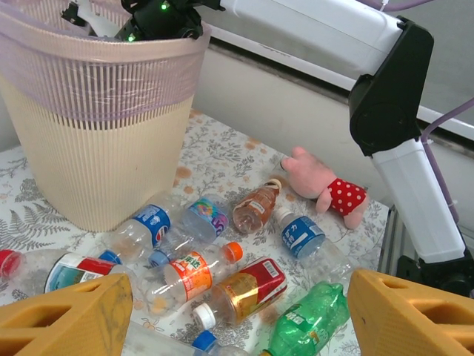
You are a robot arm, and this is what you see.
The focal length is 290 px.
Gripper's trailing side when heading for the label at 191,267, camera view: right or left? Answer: Right
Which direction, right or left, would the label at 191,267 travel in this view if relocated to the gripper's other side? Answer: Right
